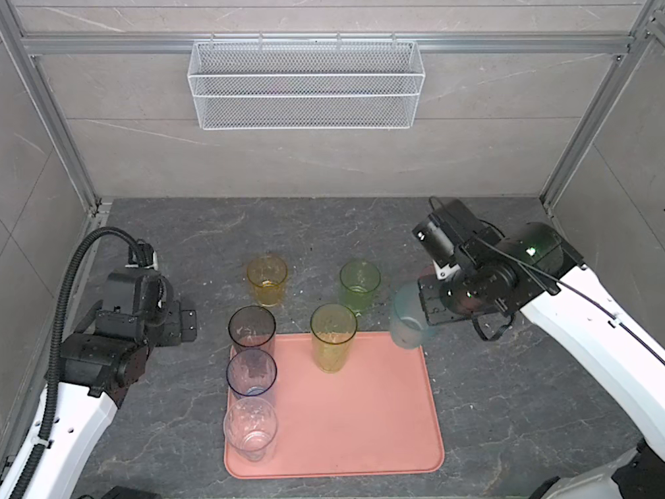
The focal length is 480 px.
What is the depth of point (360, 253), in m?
1.13
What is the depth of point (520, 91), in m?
1.05
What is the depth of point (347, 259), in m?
1.12
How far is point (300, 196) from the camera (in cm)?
125.0
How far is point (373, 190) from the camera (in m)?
1.27
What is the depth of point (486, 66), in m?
1.00
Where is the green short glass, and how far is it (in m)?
(358, 285), 1.044 m
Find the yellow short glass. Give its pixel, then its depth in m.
(269, 288), 0.972 m
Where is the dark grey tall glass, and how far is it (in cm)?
(256, 325), 81.2 cm
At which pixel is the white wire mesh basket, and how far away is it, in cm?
(228, 93), 90.3 cm
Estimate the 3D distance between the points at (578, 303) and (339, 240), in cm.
72.4
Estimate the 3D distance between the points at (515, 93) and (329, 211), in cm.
49.5
